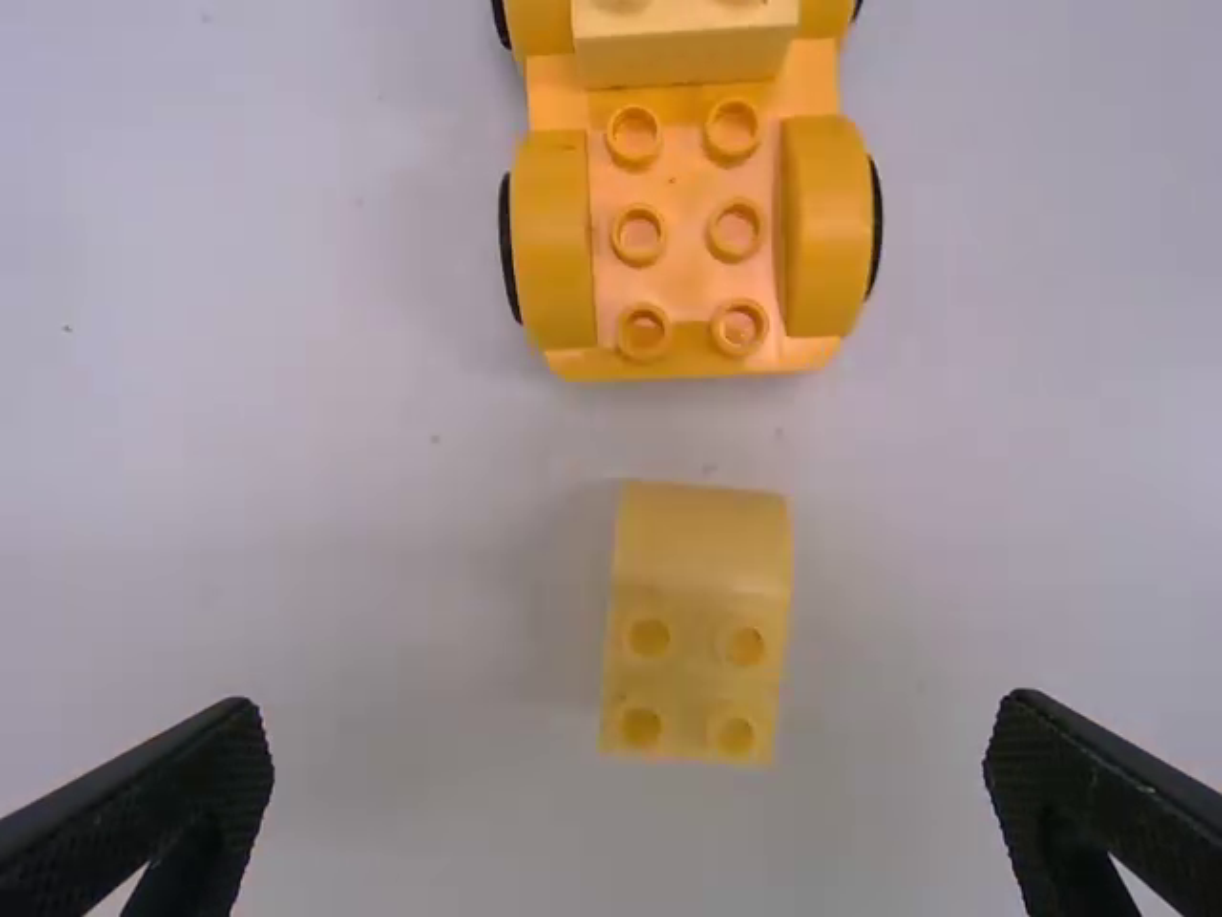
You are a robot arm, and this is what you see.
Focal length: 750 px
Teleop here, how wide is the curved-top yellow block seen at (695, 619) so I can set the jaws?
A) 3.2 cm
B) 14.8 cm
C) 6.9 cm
A
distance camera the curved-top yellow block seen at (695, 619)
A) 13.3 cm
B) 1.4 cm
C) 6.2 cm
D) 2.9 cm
A
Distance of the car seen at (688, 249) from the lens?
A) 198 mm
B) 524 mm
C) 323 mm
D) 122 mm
D
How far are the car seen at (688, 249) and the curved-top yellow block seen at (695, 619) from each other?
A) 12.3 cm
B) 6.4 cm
B
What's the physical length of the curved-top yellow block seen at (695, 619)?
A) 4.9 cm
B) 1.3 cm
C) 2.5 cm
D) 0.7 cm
A
